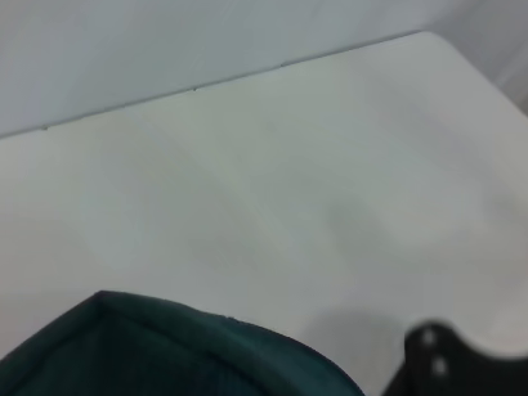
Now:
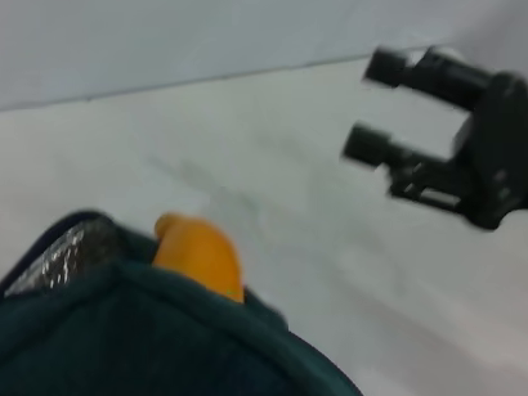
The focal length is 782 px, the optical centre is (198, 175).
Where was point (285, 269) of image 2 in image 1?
[266, 289]
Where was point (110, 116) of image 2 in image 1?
[71, 143]
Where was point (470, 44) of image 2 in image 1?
[453, 23]
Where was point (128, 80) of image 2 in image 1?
[88, 103]
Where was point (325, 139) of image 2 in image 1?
[303, 143]
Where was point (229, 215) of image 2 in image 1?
[204, 237]
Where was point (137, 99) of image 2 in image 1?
[100, 121]
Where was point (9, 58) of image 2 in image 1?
out of view
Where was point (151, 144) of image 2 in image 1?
[117, 169]
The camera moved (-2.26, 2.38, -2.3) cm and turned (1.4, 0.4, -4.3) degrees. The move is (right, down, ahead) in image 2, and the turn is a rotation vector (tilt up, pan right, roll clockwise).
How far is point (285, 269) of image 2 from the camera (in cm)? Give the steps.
Match in image 1: (266, 289)
Lens distortion: small
Without the rotation = (266, 289) rotated by (-1.4, -0.4, 4.3) degrees = (251, 313)
Disparity in y = 313 - 269 = 44 px
Pixels from centre = 313 - 175 = 138 px
Depth = (focal length * move down - pixels from centre * move ahead) / disparity = (782 * 2.38 - 138 * (-2.3)) / 44 = (1861.16 - (-317.4)) / 44 = 2178.56 / 44 = 49.5 cm
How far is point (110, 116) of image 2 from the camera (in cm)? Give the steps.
Match in image 1: (71, 143)
Lens distortion: small
Without the rotation = (71, 143) rotated by (-1.4, -0.4, 4.3) degrees = (68, 152)
Disparity in x = 68 - 110 = -42 px
Pixels from centre = 68 - 198 = -130 px
Depth = (focal length * move right - pixels from centre * move ahead) / disparity = (782 * (-2.26) - (-130) * (-2.3)) / (-42) = (-1767.32 - 299) / (-42) = -2066.32 / (-42) = 49.2 cm
